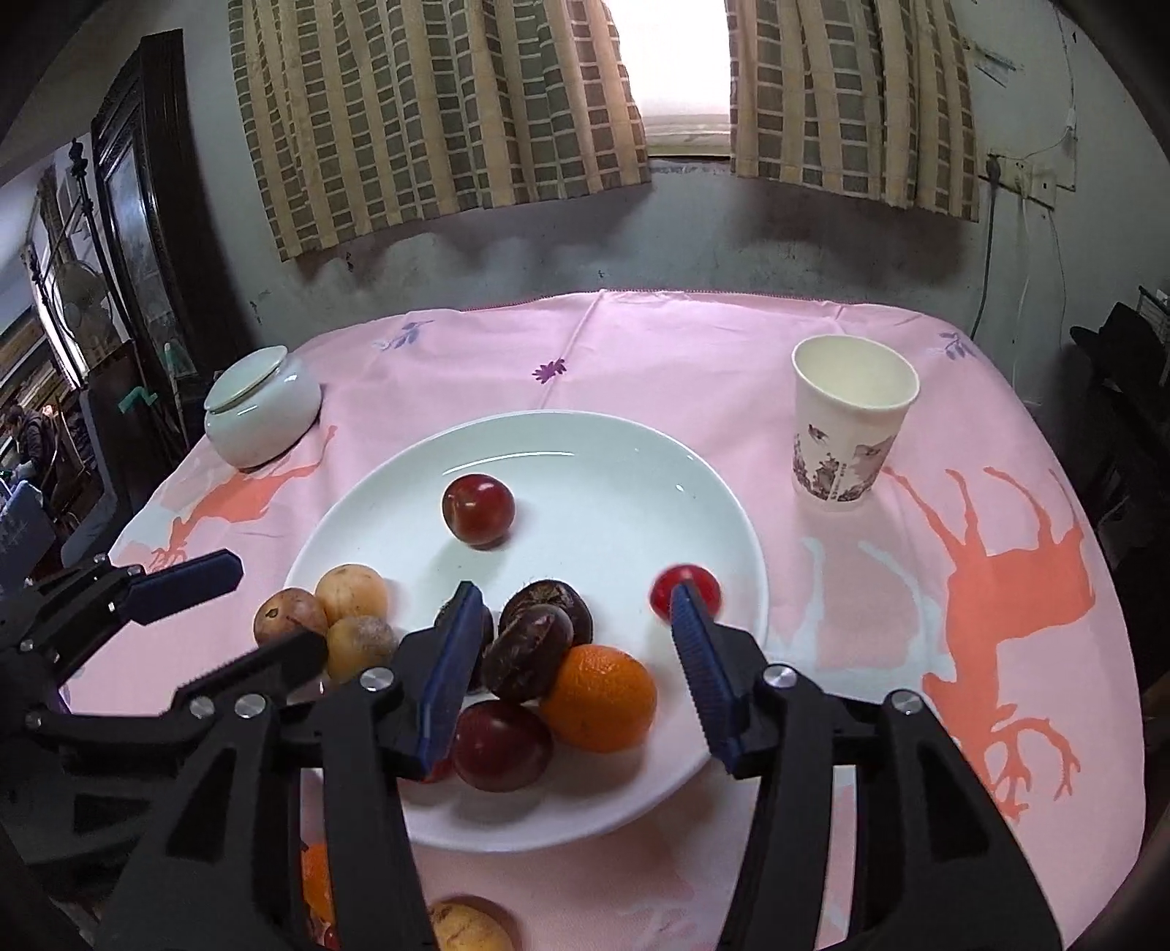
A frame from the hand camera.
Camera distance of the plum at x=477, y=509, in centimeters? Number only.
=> 23.6
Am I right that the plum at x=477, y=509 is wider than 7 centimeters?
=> nope
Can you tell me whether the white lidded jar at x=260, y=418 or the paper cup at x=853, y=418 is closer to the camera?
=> paper cup
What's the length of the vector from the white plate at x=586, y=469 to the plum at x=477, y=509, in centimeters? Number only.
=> 7.4
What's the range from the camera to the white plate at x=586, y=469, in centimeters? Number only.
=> 27.6
